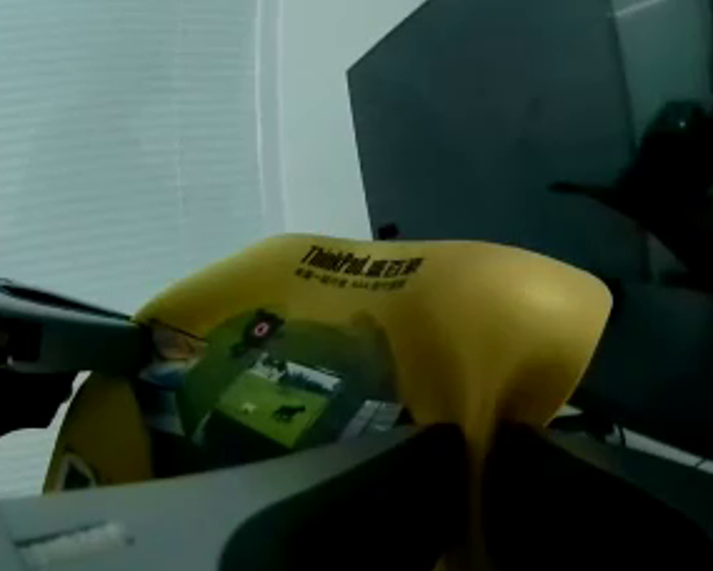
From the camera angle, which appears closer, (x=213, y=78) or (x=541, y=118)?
(x=541, y=118)

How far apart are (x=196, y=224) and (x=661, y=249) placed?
73.1 cm

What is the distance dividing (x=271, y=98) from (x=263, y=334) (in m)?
0.64

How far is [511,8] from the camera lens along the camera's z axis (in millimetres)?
208

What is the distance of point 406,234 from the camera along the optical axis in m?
0.45

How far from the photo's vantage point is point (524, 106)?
0.748 feet

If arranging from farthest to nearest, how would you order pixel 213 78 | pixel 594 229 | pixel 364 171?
pixel 213 78 > pixel 364 171 > pixel 594 229

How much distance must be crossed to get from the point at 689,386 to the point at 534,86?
22.6cm

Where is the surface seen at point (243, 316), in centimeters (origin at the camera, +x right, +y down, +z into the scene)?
(-6.3, 1.7, 22.1)

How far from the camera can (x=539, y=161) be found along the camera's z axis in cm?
23.1

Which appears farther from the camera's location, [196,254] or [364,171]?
[196,254]

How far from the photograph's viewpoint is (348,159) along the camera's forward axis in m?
0.77

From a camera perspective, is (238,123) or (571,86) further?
(238,123)

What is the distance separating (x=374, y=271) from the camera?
193mm

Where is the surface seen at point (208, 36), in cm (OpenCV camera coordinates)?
(-30.9, -45.5, 65.9)

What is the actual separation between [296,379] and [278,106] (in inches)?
26.29

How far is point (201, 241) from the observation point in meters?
0.73

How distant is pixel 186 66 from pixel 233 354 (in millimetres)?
678

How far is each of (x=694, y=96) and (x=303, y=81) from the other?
72.4 cm

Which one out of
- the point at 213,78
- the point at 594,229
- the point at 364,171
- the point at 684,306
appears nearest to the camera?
the point at 684,306

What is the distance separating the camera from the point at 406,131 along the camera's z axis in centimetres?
38.8

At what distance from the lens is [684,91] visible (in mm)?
124

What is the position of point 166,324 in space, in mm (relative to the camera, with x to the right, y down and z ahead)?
(-114, 24, 233)
